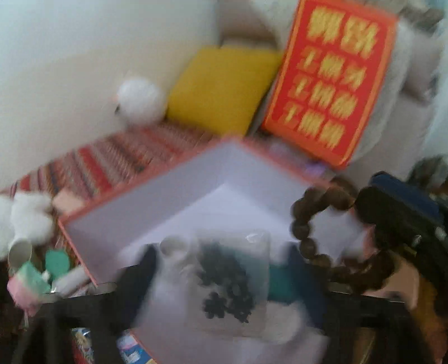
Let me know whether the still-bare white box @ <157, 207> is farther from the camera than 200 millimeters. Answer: Yes.
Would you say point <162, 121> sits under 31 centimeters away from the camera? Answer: No.
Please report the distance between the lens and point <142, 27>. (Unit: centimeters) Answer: 51.9 centimeters.
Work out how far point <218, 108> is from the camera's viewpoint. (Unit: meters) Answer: 0.633 meters.
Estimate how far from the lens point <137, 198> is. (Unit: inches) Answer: 11.3 inches.
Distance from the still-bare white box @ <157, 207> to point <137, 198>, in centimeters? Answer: 5.1 centimeters.
